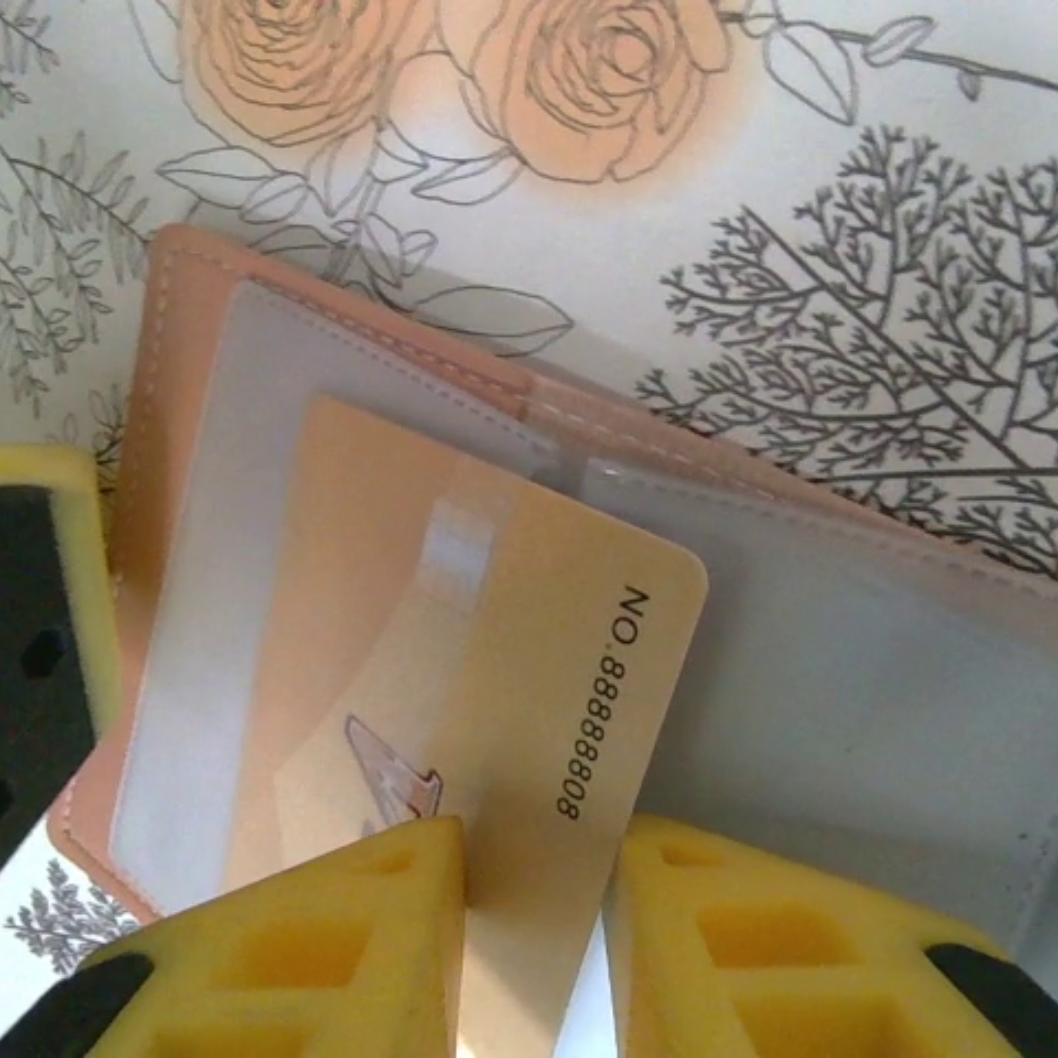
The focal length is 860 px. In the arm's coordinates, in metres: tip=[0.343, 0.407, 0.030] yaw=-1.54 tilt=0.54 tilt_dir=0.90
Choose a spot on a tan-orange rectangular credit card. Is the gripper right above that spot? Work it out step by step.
Tan-orange rectangular credit card: at (477, 638)
Where the gripper would land: (535, 856)
Error right in the image ~ -0.005 m
Error up in the image ~ 0.024 m
Image right, in the arm's axes = (cos(yaw), sin(yaw)) = (cos(-1.54), sin(-1.54)) = (0.031, -1.000)
Image up, in the arm's axes = (-sin(yaw), cos(yaw)) = (1.000, 0.031)
Move = error right * image right + error up * image up = -0.005 * (0.031, -1.000) + 0.024 * (1.000, 0.031) = (0.024, 0.006) m
Goal = tip + move = (0.343, 0.407) + (0.024, 0.006) = (0.367, 0.413) m
Distance to move = sqrt(0.024**2 + 0.006**2) = 0.025 m
Lined up (within 0.02 m)? 0.025 >= 0.02, so no
